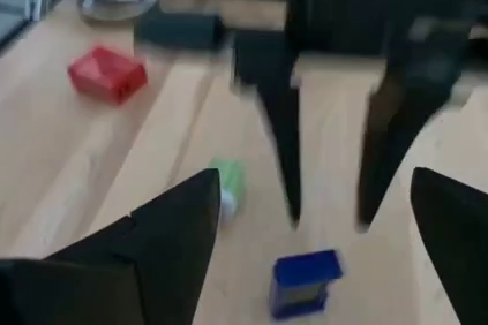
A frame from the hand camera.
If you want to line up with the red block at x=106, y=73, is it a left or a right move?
left
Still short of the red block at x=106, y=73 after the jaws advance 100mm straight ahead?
yes
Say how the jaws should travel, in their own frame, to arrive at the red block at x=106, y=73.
left 172mm / down 26mm / forward 244mm
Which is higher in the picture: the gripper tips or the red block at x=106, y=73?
the red block at x=106, y=73
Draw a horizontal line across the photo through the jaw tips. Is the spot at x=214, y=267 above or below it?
below
